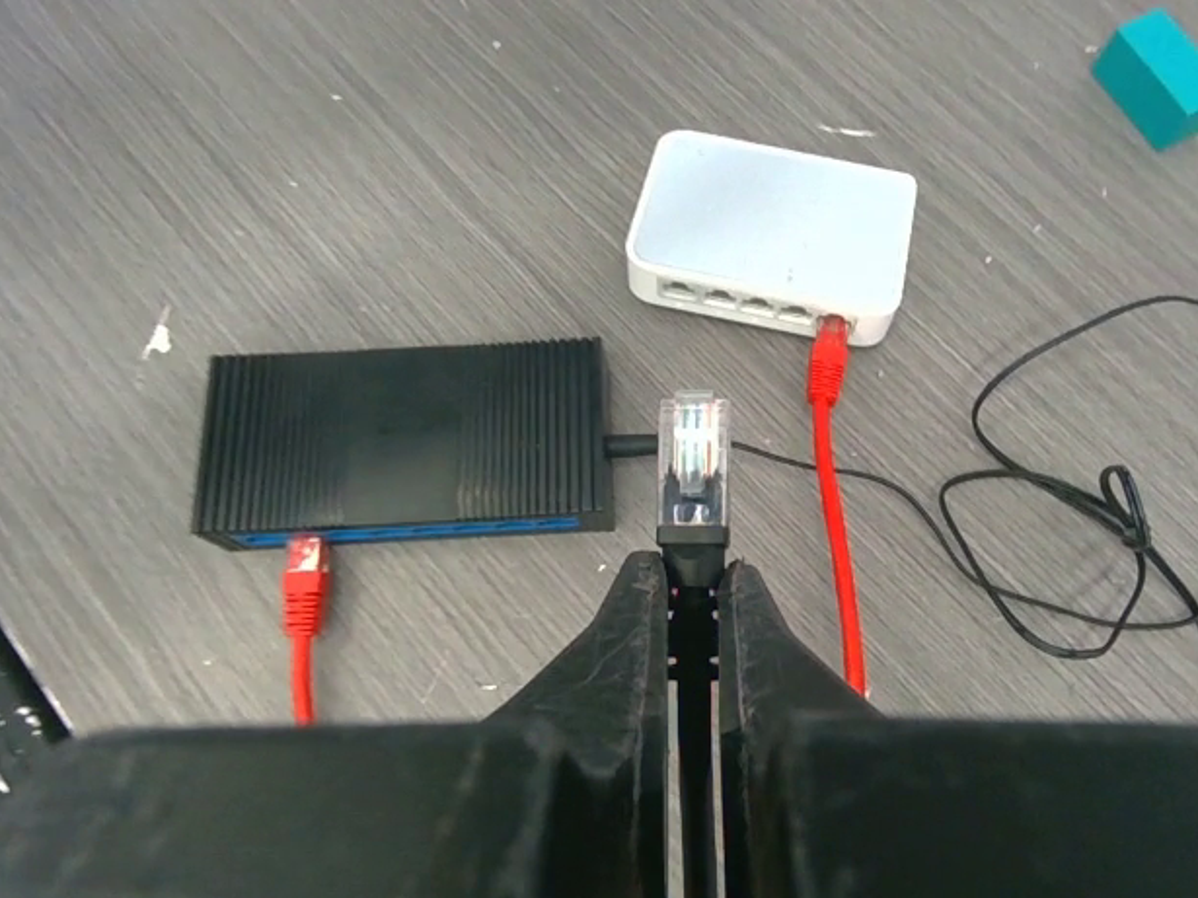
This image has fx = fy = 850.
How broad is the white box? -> 0.071 m wide.
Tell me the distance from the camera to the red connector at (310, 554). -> 0.287 m.
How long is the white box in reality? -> Around 0.103 m long.
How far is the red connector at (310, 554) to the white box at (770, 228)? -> 0.201 m or so.
